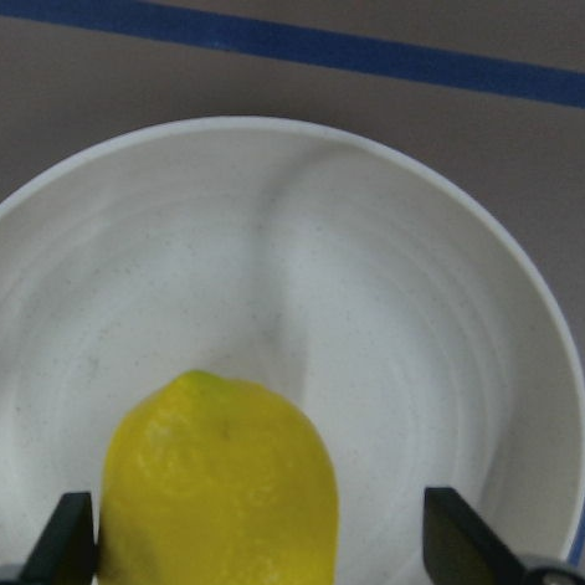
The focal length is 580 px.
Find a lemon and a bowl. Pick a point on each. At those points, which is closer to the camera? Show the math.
Lemon: pixel (219, 503), depth ≈ 12.5 cm
Bowl: pixel (288, 255), depth ≈ 17.4 cm
Comparison: 12.5 < 17.4
Closer to the camera: lemon
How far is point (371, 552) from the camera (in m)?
0.193
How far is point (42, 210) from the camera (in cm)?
15.4
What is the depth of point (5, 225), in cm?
15.2
